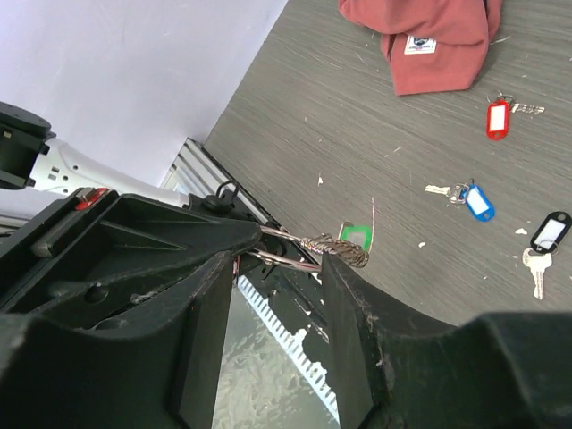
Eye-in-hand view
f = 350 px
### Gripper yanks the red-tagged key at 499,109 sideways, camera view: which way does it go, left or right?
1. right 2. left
2. left

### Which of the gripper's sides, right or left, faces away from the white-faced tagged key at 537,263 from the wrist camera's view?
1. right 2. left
2. left

